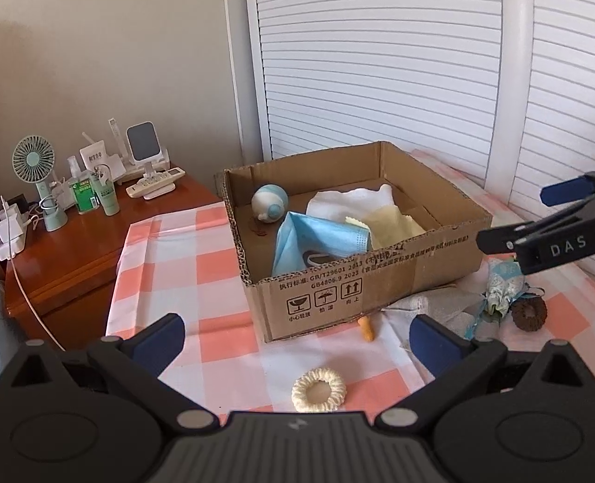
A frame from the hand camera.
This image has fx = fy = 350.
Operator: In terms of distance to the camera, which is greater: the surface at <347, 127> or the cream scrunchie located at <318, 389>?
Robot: surface at <347, 127>
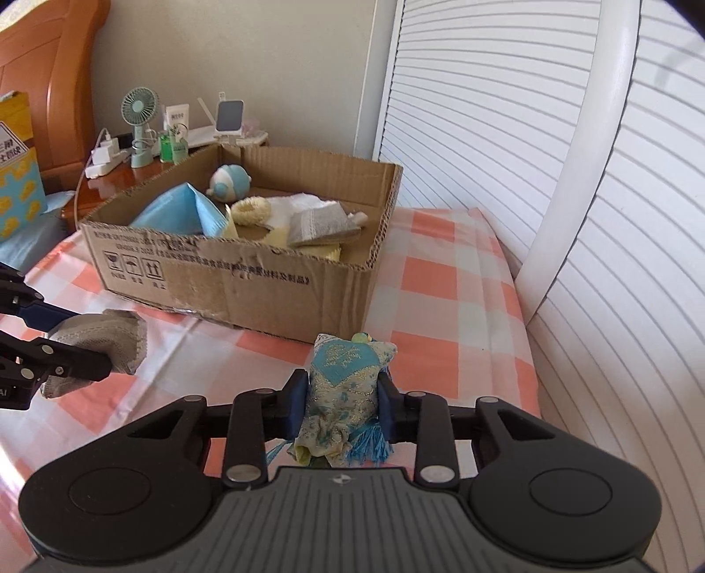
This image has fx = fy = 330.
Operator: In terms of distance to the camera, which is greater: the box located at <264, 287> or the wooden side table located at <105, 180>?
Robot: wooden side table
